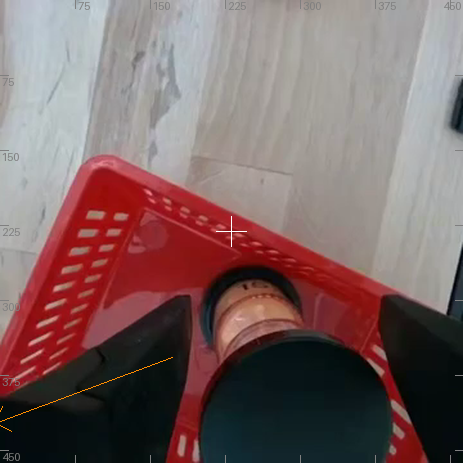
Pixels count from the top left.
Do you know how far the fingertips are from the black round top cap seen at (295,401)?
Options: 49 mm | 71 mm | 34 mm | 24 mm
34 mm
